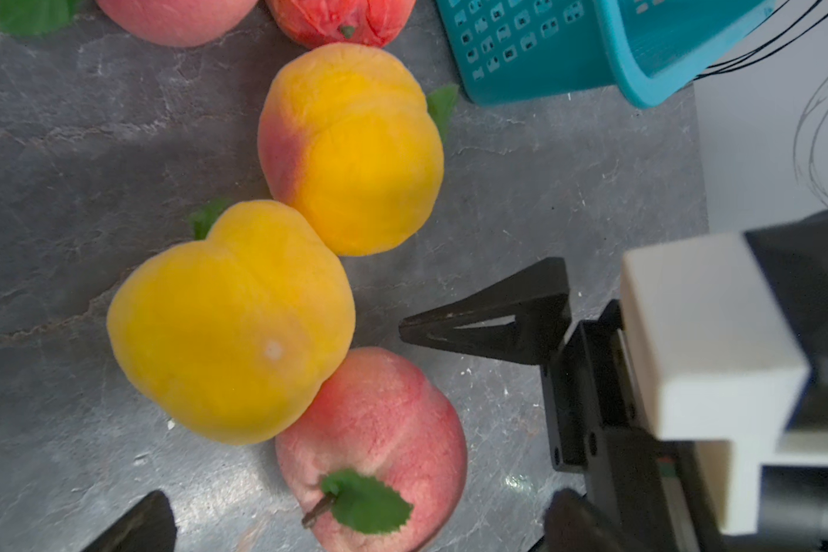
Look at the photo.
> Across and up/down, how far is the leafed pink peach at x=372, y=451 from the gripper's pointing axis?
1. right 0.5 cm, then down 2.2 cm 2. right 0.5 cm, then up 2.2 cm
1. right 0.5 cm, then down 2.2 cm
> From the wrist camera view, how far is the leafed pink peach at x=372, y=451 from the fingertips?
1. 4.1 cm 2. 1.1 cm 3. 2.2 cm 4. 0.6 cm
1. 4.1 cm
